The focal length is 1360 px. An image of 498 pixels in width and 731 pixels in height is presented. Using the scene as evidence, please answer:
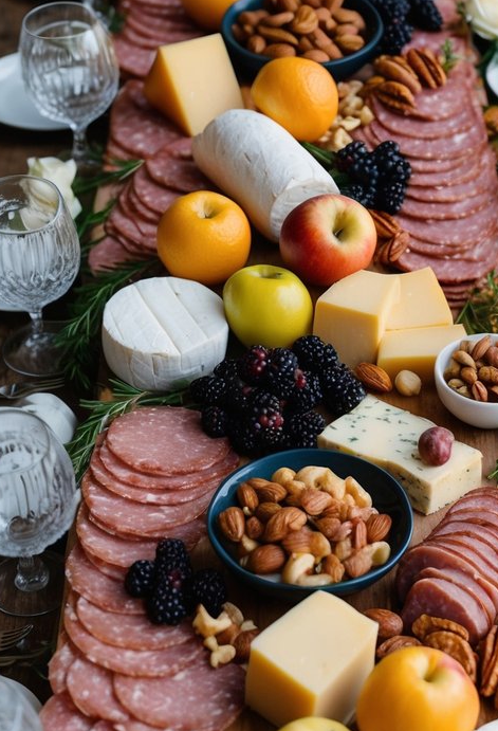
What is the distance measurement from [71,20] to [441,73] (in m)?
0.68

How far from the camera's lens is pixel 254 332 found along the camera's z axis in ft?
6.62

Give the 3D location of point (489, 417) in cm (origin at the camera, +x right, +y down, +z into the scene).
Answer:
(34, 7, 193)

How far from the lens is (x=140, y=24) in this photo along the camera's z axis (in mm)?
2741

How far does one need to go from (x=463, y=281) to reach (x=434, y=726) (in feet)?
2.89

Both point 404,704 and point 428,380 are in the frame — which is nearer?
point 404,704

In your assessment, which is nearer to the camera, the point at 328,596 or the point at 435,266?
the point at 328,596

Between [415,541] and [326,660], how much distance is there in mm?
298

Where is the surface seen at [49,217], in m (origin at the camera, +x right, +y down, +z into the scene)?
(-0.30, -0.22, 2.06)

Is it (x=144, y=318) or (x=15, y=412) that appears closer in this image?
(x=15, y=412)

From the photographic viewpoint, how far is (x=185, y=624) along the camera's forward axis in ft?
5.57

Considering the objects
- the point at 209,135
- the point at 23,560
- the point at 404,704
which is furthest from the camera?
the point at 209,135

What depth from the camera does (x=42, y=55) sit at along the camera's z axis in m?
2.29

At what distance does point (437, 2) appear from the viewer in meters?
2.75

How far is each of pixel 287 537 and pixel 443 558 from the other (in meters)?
0.20

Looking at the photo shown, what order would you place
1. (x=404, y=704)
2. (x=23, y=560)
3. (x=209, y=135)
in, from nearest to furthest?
1. (x=404, y=704)
2. (x=23, y=560)
3. (x=209, y=135)

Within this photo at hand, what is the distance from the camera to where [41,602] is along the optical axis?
6.17ft

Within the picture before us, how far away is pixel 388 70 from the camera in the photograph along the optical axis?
96.9 inches

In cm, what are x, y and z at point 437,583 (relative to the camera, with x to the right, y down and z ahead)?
(23, 26, 166)

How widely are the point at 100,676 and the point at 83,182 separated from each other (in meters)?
1.06

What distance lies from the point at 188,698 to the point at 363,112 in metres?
1.19

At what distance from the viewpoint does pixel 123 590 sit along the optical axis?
174 centimetres

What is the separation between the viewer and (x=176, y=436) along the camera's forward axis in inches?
75.2
